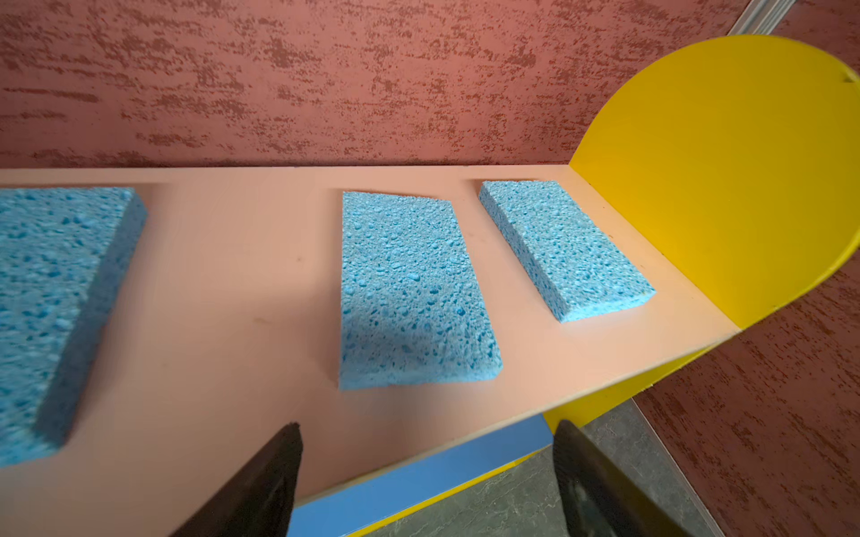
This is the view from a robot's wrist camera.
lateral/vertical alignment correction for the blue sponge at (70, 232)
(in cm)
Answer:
16.2 left, 3.9 up
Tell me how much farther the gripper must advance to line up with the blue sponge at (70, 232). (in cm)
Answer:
6.7
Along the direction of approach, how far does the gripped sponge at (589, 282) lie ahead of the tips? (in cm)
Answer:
10.4
